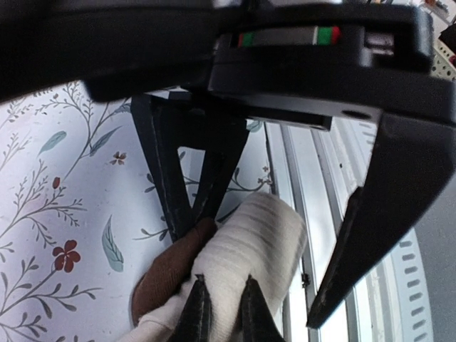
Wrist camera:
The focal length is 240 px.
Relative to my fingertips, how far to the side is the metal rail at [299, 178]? About 51 millimetres right, I think.
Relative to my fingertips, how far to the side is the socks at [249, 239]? About 9 millimetres right, I think.
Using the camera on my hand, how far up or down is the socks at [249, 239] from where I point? It's 21 millimetres up.
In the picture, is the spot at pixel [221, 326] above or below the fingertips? The spot at pixel [221, 326] appears below the fingertips in the picture.
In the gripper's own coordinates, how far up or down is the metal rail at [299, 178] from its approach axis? Estimate: 10 millimetres up.
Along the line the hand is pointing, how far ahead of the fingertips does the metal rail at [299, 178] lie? About 83 millimetres along the axis.
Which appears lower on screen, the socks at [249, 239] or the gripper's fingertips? In the image, the gripper's fingertips appear lower than the socks at [249, 239].
